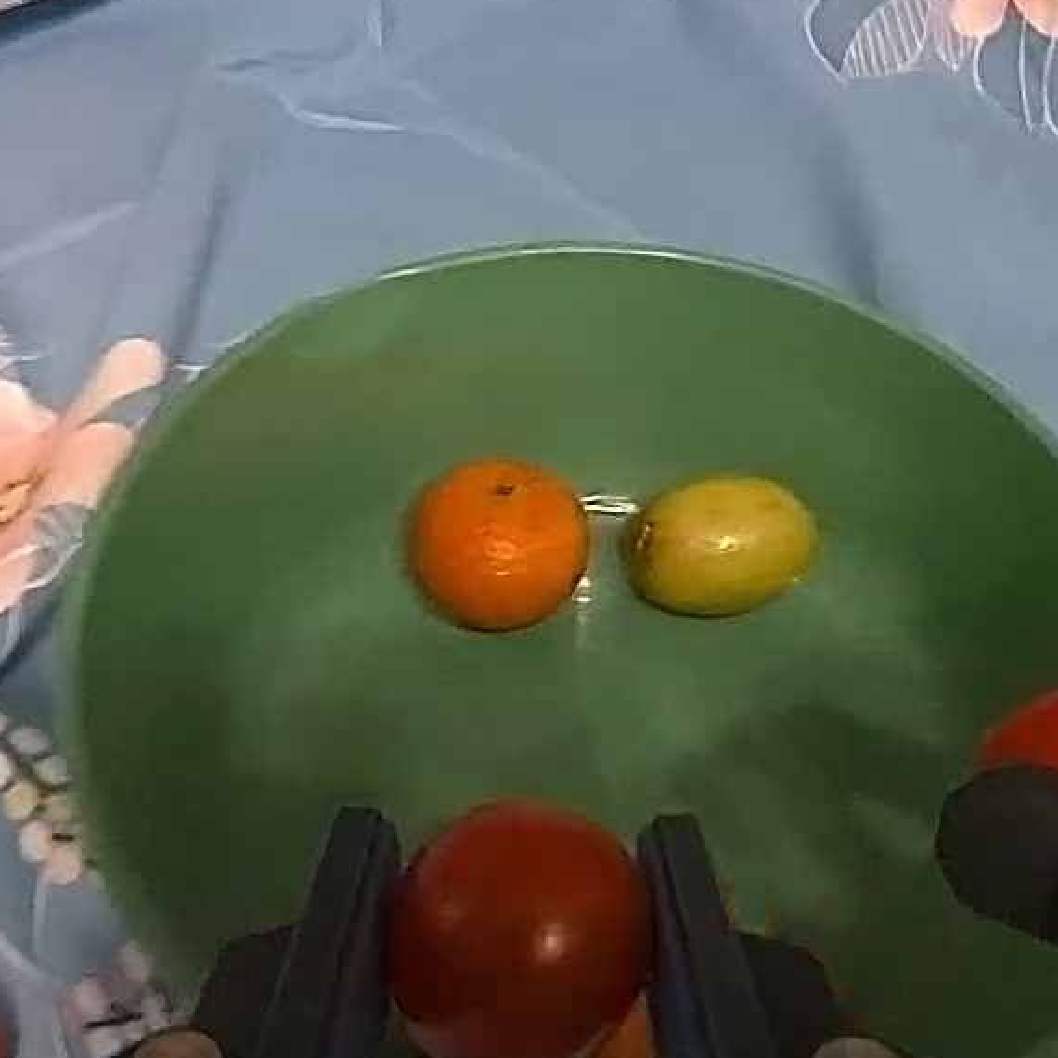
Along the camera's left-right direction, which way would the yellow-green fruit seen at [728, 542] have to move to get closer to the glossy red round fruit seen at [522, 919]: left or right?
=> left
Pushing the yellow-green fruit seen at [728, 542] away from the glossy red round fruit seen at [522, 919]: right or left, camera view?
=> right
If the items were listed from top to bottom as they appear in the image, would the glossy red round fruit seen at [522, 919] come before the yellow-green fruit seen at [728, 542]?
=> no
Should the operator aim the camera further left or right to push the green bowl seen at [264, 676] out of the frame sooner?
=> right
